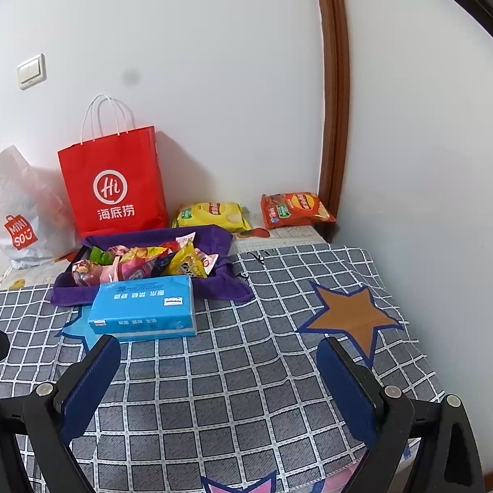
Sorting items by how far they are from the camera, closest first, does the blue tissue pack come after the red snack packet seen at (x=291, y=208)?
no
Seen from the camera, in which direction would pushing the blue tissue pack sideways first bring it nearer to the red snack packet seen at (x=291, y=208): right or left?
right
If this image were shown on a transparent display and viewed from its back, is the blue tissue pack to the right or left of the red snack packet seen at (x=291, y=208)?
right
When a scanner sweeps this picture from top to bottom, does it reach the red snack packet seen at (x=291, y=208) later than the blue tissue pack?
no
